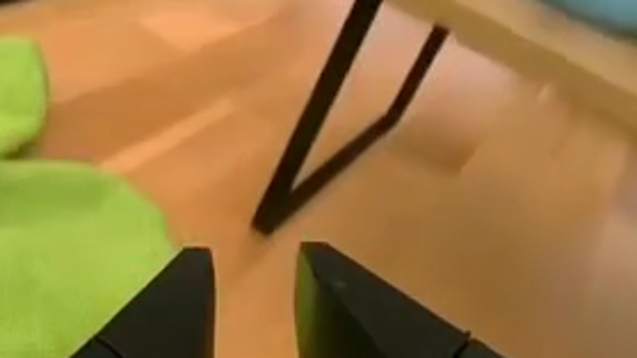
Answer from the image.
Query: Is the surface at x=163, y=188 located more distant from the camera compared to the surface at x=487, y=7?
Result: yes
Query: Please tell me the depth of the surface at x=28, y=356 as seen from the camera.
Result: 25.4cm
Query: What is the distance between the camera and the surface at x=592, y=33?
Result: 33.4cm
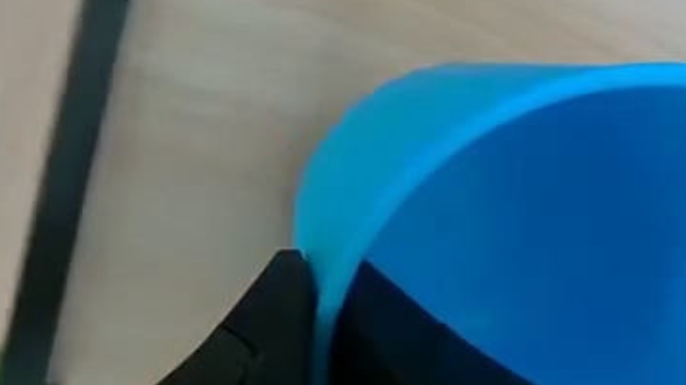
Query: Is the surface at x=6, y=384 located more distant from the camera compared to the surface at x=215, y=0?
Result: no
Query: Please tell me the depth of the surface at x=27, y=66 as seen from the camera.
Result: 29.4cm
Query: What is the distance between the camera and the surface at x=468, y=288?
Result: 14.6cm
